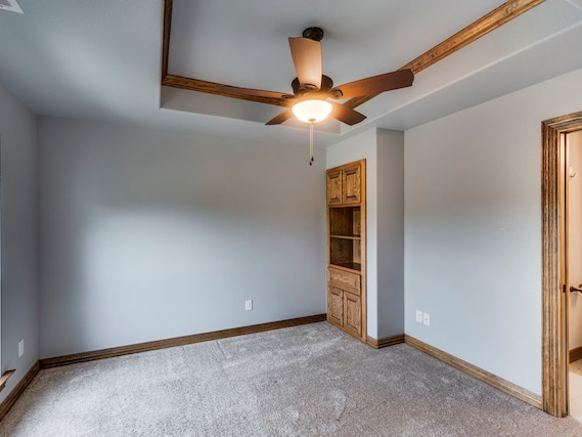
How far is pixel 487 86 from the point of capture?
2234 mm

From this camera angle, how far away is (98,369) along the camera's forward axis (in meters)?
2.74

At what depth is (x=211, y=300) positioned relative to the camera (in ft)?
11.3

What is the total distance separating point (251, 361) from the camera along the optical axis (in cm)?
291

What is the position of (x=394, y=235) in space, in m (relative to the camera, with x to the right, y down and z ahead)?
(1.11, 0.19, 3.32)

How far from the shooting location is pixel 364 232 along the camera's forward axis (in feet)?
11.1

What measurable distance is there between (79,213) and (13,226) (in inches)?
24.1

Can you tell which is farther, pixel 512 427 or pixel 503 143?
pixel 503 143

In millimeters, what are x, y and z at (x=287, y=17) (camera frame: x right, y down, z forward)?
(-19, -1189, 1820)

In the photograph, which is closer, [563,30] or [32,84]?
[563,30]

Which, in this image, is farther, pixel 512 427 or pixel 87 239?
pixel 87 239

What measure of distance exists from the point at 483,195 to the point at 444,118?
0.83 meters

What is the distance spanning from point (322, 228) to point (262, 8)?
273 centimetres

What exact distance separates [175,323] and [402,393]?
7.51ft

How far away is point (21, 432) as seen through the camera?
1934 millimetres

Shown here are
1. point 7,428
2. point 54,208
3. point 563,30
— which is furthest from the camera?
point 54,208

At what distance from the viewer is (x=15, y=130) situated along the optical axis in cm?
234

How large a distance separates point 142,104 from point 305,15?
154 centimetres

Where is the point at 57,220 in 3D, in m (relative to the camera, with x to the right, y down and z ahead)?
(-2.17, 0.02, 2.83)

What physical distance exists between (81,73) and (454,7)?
7.69ft

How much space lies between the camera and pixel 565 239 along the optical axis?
211 centimetres

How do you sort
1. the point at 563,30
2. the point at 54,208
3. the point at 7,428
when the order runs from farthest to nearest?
the point at 54,208, the point at 7,428, the point at 563,30

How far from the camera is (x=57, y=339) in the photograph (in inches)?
111
